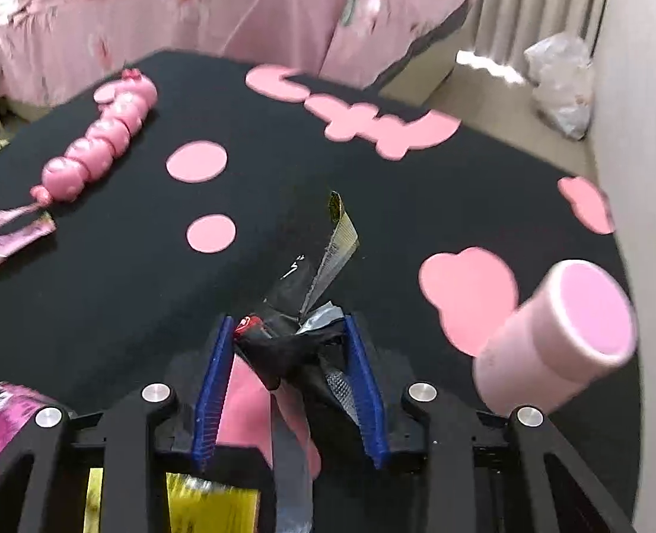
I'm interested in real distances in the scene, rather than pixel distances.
How far would I have to move to get from the spot at x=559, y=125 to the spot at x=356, y=473 in a straight line? No need to be exact.
167 centimeters
How far does the camera sit from the spot at x=449, y=213? No need to be exact.
23 centimeters
Is the spot at x=519, y=30 nearer the camera than the spot at x=63, y=455 is?
no
Depth-wise, which is further back, the spot at x=456, y=345 or the spot at x=356, y=473?
the spot at x=456, y=345
Please compute the straight-line distance between the spot at x=456, y=345 and the spot at x=449, y=213. No need to be exact.
10 centimeters
Next: the spot at x=559, y=125 or the spot at x=389, y=363, which is closer to the camera?
the spot at x=389, y=363
How distant is the spot at x=519, y=30 from the spot at x=389, y=363? No need to be exact.
218 centimeters
